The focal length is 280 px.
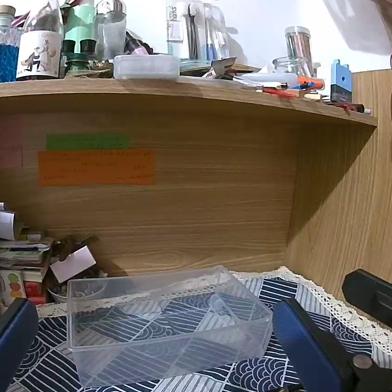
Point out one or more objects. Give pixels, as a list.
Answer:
- clear box (165, 328)
- shelf (110, 99)

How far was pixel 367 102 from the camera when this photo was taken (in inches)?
15.96

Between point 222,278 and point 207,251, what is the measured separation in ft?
0.401

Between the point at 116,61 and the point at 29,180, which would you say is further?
the point at 29,180

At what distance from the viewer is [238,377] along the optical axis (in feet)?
1.008

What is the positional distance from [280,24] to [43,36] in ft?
1.733

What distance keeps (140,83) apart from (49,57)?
0.361 ft

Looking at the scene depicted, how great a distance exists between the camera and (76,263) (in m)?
0.415

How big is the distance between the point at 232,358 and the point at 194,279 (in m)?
0.166

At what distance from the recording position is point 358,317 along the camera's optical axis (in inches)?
16.21

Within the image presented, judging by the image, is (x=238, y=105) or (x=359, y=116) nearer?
(x=238, y=105)

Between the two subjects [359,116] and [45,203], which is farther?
[45,203]

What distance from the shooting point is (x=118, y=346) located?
0.256 metres

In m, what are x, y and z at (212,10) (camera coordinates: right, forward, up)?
(0.043, 0.444, 0.345)

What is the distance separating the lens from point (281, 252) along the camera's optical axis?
647 mm

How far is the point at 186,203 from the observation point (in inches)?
21.29

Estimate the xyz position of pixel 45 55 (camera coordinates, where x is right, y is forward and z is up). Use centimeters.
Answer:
(-15.5, 24.9, 15.8)

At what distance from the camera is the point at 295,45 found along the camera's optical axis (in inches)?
19.16
